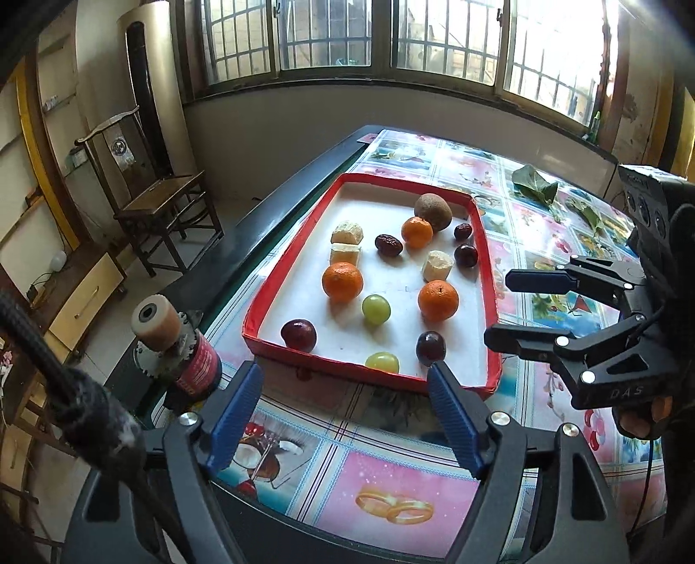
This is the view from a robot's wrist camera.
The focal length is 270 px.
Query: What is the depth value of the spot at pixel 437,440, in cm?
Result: About 16.8 centimetres from the camera.
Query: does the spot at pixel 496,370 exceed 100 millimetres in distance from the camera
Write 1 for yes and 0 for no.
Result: 1
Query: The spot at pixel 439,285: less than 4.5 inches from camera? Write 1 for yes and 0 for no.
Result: 0
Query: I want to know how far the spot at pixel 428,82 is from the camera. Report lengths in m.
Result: Its depth is about 1.011 metres.
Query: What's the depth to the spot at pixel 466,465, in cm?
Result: 6.4 centimetres.
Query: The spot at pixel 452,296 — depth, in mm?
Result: 215 millimetres, roughly.
